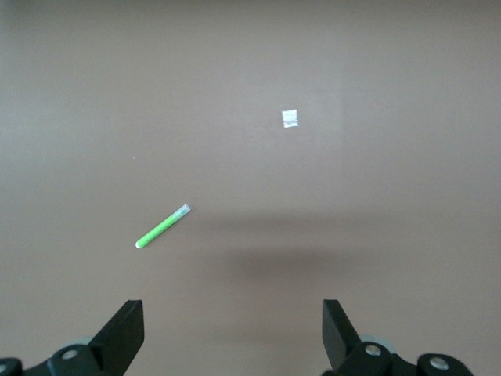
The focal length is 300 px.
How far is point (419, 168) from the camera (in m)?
0.519
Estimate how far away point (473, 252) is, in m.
0.524
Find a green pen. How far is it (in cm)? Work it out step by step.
Pixel: (183, 211)
Edges: (136, 247), (189, 206)
Size in pixels = sqrt((189 - 136)^2 + (247 - 206)^2) = 67 px
True size: about 13.6 cm
Depth = focal length * true size / size in pixels = 300 * 13.6 / 67 = 60.9 cm
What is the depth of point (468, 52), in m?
0.487
